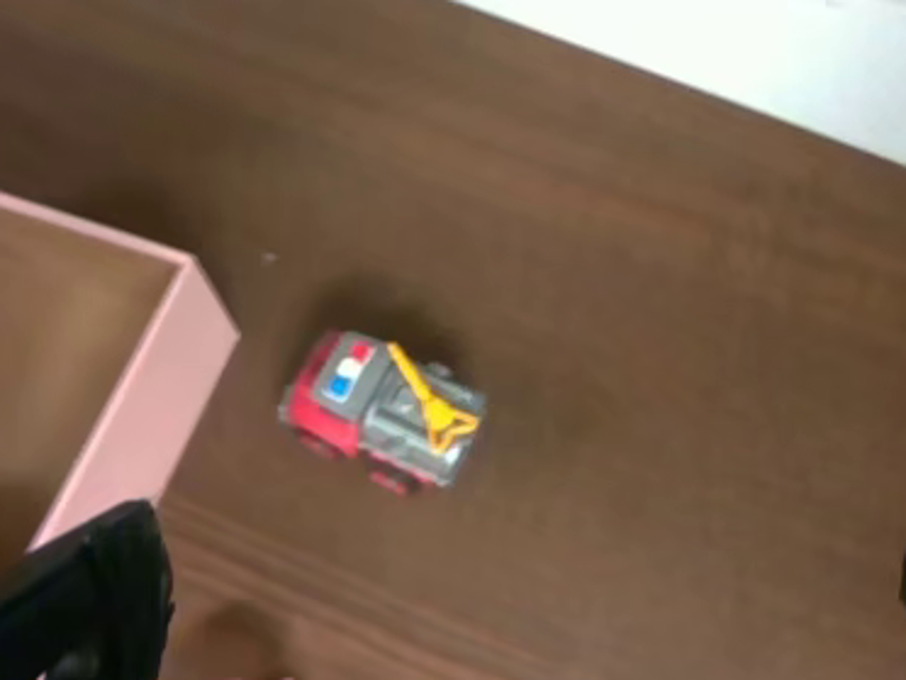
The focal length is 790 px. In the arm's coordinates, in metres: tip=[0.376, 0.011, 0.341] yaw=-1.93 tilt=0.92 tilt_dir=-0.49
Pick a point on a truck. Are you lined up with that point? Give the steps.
Truck: pixel (376, 408)
Going straight down, the gripper lands at: (432, 633)
Gap right in the image: about -0.037 m
Gap up in the image: about 0.097 m
Image right, in the arm's axes = (cos(yaw), sin(yaw)) = (cos(-1.93), sin(-1.93)) = (-0.352, -0.936)
Image up, in the arm's axes = (-sin(yaw), cos(yaw)) = (0.936, -0.352)
Move = gap right * image right + gap up * image up = -0.037 * (-0.352, -0.936) + 0.097 * (0.936, -0.352) = (0.104, 0.000) m
Target = tip + move = (0.376, 0.011) + (0.104, 0.000) = (0.480, 0.011) m
Distance to move = sqrt(0.104^2 + 0.000^2) = 0.104 m
Lined up (within 0.02 m)? 0.104 >= 0.02, so no
